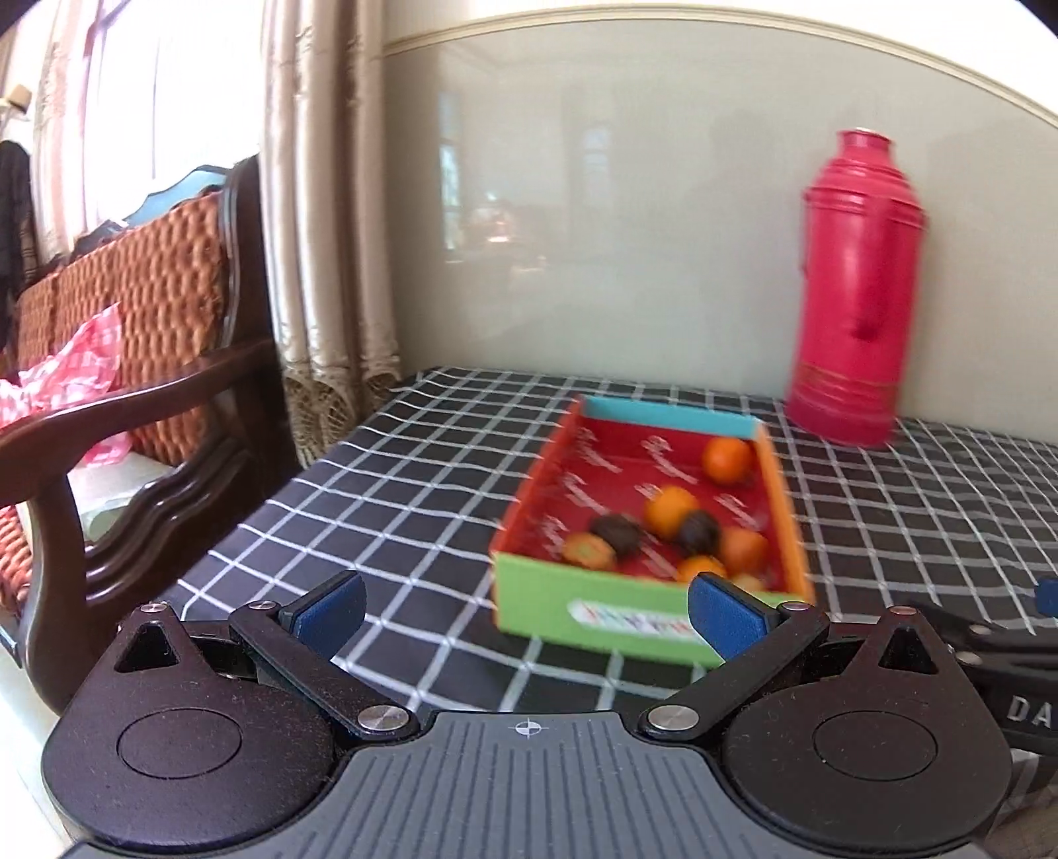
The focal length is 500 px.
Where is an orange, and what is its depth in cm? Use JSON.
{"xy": [662, 514], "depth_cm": 32.3}
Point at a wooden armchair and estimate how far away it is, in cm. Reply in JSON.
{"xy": [200, 398], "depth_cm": 56.2}
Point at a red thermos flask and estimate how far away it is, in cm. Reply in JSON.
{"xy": [865, 219], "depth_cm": 35.1}
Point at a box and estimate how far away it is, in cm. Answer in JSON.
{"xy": [611, 451], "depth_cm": 44.3}
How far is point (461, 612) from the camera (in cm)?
27.9
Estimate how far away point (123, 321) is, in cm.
73.1
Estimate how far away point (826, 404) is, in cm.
47.1
